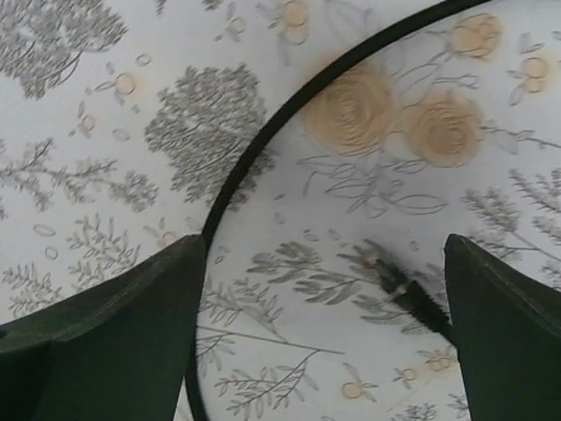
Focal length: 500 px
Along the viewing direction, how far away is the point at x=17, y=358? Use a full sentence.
Measured from the camera, the point at x=17, y=358 is 65 mm away.
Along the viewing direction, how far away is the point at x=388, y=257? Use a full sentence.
Measured from the camera, the point at x=388, y=257 is 211 mm away.
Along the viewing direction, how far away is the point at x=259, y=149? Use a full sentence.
Measured from the camera, the point at x=259, y=149 is 212 mm away.
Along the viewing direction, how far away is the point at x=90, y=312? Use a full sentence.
Measured from the camera, the point at x=90, y=312 is 92 mm away.
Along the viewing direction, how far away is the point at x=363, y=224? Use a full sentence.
Measured from the camera, the point at x=363, y=224 is 210 mm away.
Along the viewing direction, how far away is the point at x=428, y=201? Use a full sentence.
Measured from the camera, the point at x=428, y=201 is 202 mm away.
